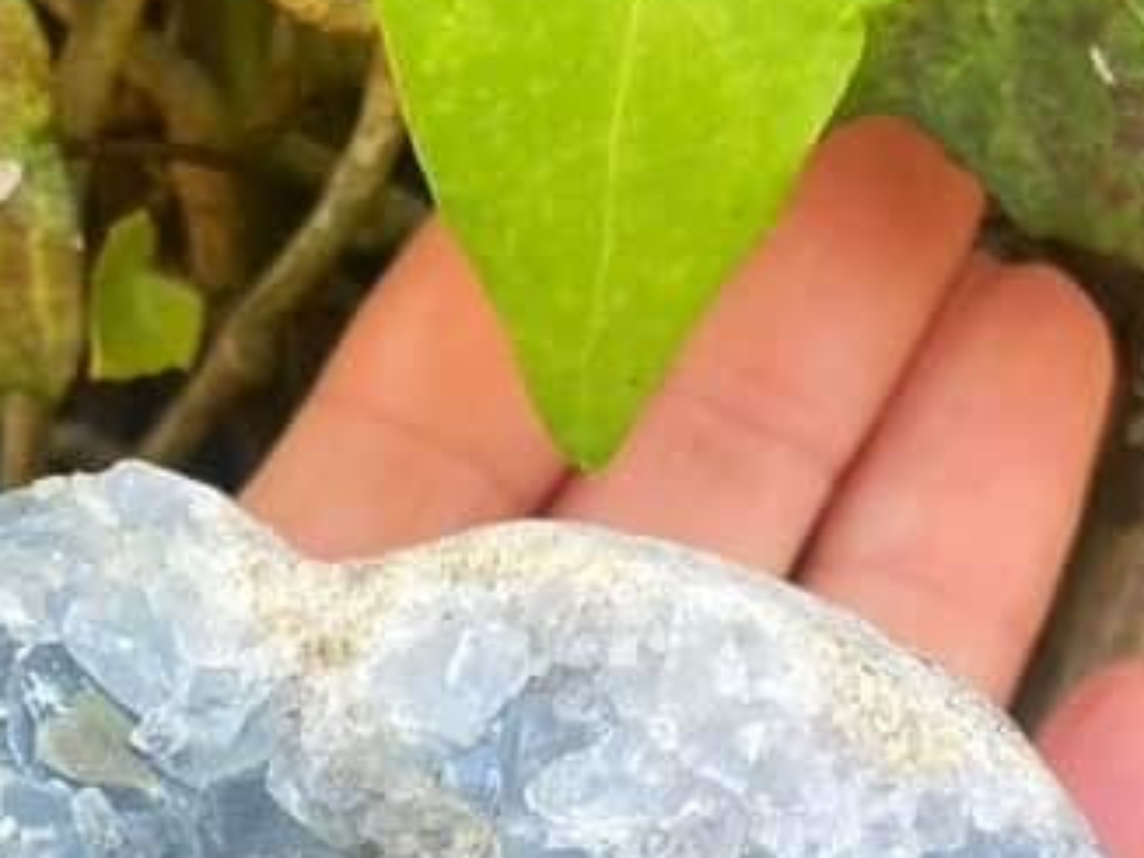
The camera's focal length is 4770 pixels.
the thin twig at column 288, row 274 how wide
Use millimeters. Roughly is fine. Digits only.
4

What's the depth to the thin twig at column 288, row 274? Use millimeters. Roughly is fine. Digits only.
340

